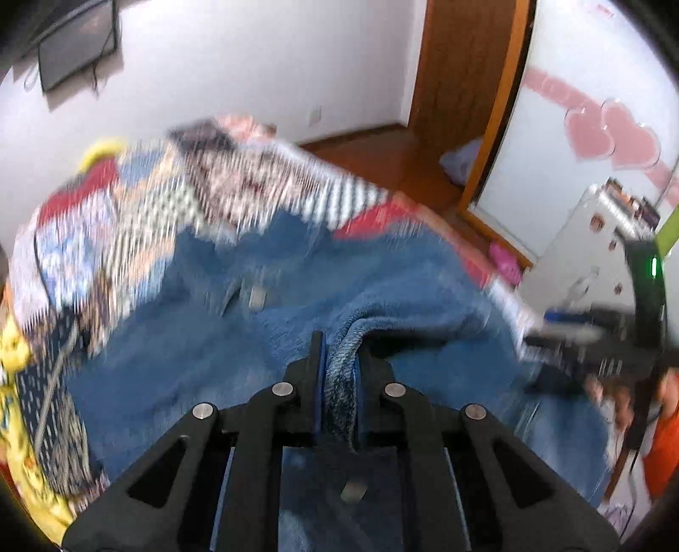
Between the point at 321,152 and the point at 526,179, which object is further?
the point at 321,152

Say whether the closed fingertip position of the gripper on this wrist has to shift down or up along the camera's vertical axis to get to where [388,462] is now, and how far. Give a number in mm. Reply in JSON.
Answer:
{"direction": "down", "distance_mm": 90}

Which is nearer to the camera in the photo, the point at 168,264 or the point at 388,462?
the point at 388,462

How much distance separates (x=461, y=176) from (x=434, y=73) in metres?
0.867

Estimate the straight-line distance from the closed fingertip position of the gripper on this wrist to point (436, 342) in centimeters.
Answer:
10.0

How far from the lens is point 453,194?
135.6 cm

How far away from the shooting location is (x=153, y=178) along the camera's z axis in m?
0.354

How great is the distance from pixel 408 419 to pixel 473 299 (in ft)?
0.659

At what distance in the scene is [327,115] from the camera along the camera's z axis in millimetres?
1483

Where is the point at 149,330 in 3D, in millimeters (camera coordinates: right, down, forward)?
(-187, 54, 202)

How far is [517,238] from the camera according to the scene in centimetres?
100.1

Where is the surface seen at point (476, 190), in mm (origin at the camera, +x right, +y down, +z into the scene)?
(639, -396, 1053)

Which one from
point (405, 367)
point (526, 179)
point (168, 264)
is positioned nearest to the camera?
point (405, 367)

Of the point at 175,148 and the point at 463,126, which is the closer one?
the point at 175,148

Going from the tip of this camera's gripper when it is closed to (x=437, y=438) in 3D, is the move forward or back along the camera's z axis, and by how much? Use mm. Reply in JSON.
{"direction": "back", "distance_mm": 78}

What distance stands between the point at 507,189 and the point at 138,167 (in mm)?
1291

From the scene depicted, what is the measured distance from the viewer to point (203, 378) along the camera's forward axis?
0.191m

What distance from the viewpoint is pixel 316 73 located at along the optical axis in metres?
1.196

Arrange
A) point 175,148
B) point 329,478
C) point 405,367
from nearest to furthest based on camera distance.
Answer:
point 329,478, point 405,367, point 175,148

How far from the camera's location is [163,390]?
174 millimetres

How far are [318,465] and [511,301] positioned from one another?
0.971 ft

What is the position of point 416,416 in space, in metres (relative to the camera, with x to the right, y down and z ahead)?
(0.021, 0.039, 0.062)

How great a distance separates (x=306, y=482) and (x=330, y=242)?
24.3 cm

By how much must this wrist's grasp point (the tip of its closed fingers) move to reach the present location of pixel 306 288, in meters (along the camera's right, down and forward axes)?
(-0.034, -0.021, 0.132)

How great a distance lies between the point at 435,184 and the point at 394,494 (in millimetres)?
1539

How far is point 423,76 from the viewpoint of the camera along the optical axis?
144.3cm

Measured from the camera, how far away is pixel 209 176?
407 mm
